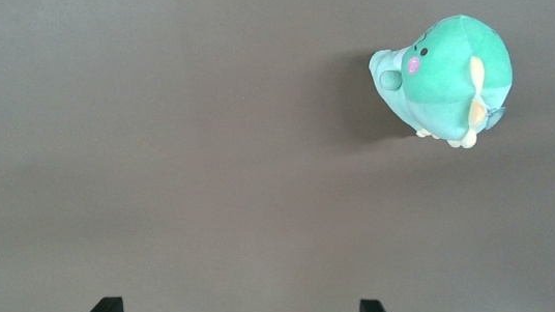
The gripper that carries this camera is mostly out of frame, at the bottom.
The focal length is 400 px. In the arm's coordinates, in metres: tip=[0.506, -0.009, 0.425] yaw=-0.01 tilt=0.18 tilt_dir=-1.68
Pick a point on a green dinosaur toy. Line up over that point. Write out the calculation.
Green dinosaur toy: pixel (445, 79)
Spot straight below the gripper: (266, 117)
Gap right in the image ≈ 0.176 m
Gap up in the image ≈ 0.070 m
Image right, in the arm's axes = (cos(yaw), sin(yaw)) = (cos(-0.01), sin(-0.01)) = (1.000, -0.010)
Image up, in the arm's axes = (-sin(yaw), cos(yaw)) = (0.010, 1.000)
Move = gap right × image right + gap up × image up = 0.176 × (1.000, -0.010) + 0.070 × (0.010, 1.000) = (0.177, 0.068) m
New position = tip + move = (0.506, -0.009) + (0.177, 0.068) = (0.683, 0.059) m
Length of the move = √(0.177² + 0.068²) = 0.190 m
Lined up before moving (within 0.02 m)? 0.190 ≥ 0.02, so no
